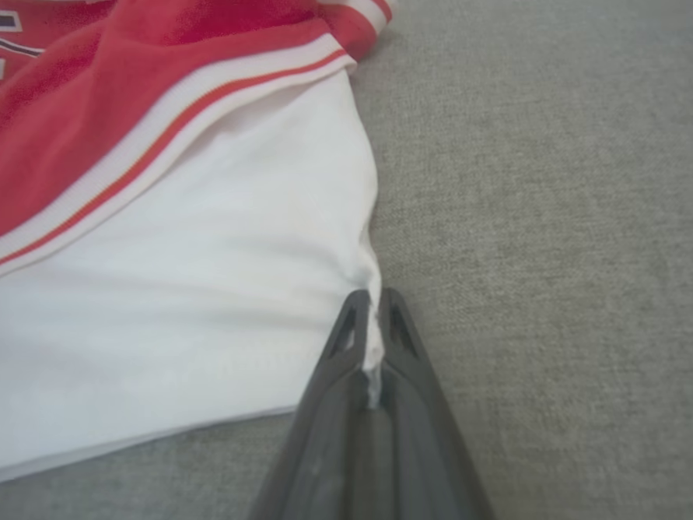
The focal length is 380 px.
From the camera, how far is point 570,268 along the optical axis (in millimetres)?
82

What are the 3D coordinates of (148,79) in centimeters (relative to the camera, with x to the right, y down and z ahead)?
(-6.1, -5.5, 12.3)

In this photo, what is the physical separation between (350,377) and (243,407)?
0.028 m

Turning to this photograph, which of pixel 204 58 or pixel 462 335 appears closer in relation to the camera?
pixel 462 335

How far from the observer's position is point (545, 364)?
73mm

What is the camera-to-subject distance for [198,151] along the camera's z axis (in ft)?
0.404

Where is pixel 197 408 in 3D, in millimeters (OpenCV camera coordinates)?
(-32, 32, 86)

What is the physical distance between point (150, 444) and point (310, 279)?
5.0 cm

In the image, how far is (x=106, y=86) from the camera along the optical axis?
121 mm

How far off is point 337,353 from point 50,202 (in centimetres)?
10.2

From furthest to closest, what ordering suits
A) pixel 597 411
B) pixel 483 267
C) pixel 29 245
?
1. pixel 29 245
2. pixel 483 267
3. pixel 597 411

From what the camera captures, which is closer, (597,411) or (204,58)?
(597,411)

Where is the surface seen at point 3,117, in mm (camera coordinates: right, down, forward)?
(-114, -47, 134)

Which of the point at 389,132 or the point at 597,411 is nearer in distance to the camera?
the point at 597,411

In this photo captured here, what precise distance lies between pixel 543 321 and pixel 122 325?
10.0cm

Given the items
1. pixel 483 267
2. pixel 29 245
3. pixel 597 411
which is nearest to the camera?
pixel 597 411

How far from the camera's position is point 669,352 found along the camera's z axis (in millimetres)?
68

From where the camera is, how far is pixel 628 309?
74mm

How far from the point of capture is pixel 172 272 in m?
0.105

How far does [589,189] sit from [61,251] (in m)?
0.146

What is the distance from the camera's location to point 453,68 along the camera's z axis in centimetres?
13.0

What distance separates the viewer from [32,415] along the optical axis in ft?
0.308

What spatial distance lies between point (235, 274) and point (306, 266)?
0.018 metres
